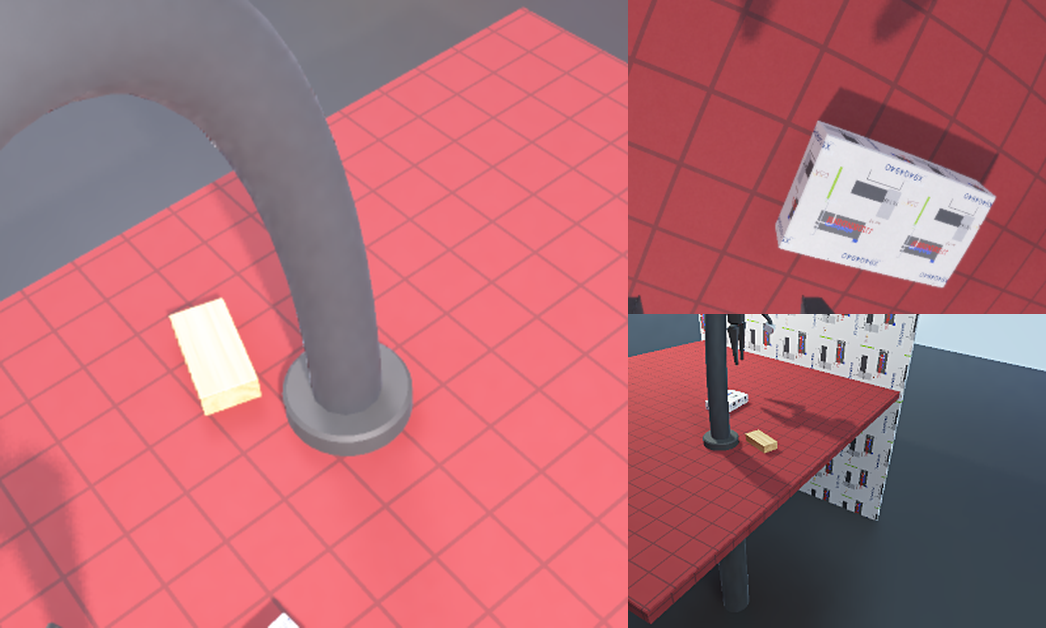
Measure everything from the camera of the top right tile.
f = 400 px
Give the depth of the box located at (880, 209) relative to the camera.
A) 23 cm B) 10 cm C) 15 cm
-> A
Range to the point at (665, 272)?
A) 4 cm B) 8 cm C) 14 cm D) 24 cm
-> D
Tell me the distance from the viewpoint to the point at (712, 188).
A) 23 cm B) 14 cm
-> A
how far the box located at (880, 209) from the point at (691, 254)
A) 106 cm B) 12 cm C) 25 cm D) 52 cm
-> B
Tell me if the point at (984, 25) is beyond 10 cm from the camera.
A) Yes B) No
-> A
